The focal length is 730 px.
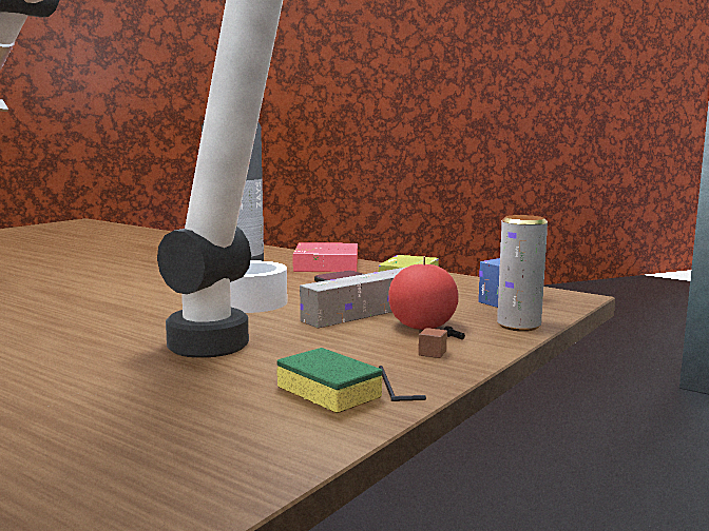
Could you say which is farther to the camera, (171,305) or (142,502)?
(171,305)

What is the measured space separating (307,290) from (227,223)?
164 mm

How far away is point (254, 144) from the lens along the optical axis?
1.076 m

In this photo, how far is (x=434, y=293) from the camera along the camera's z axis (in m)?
0.831

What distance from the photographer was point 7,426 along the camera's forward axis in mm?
599

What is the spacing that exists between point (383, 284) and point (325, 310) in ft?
0.308

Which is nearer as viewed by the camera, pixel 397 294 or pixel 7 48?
pixel 397 294

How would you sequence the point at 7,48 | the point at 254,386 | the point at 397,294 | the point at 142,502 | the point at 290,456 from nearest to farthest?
the point at 142,502 → the point at 290,456 → the point at 254,386 → the point at 397,294 → the point at 7,48

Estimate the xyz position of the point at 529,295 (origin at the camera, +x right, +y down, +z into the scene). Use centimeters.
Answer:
(20.6, 3.5, 85.1)

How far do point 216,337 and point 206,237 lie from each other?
4.14 inches

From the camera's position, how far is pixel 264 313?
0.937 metres

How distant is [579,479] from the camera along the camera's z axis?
88.78 inches

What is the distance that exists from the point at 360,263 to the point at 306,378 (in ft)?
2.008

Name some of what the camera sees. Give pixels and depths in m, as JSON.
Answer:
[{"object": "hex key", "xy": [399, 397], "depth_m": 0.651}, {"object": "box", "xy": [325, 257], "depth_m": 1.179}, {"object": "can", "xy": [521, 272], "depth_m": 0.846}, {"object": "sponge", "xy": [329, 379], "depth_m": 0.627}]

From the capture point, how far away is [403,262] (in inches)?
44.43

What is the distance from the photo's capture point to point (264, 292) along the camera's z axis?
3.087 ft

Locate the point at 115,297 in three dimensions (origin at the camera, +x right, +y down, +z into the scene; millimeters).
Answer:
(-331, 45, 1014)

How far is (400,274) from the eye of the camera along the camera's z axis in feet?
2.816
